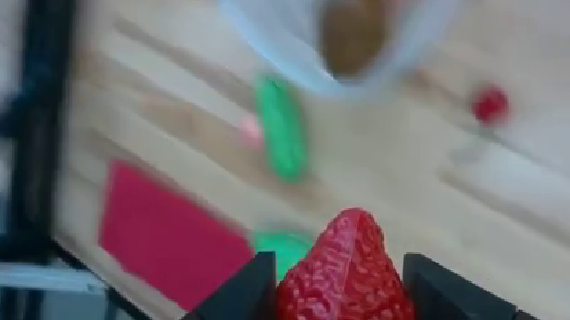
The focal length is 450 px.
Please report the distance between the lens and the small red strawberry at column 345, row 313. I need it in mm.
roughly 93 millimetres
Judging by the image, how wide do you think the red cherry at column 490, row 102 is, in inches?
roughly 0.9 inches
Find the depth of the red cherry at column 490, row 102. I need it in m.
roughly 0.295 metres
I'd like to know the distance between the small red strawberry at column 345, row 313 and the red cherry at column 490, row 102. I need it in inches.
roughly 9.7 inches
